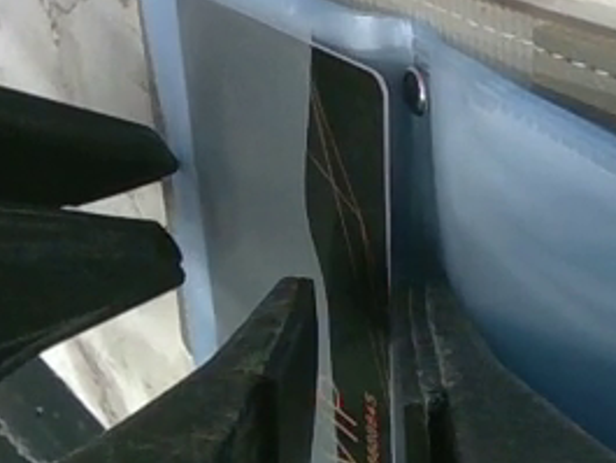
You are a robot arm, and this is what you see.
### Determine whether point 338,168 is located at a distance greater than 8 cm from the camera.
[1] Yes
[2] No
1

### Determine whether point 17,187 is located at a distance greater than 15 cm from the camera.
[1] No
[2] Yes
2

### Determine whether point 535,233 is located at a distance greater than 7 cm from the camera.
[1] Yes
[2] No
1

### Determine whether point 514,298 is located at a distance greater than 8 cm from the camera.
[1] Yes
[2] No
1

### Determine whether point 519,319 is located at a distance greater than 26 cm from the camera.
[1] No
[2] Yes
1

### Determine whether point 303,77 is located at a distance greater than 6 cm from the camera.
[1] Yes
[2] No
1

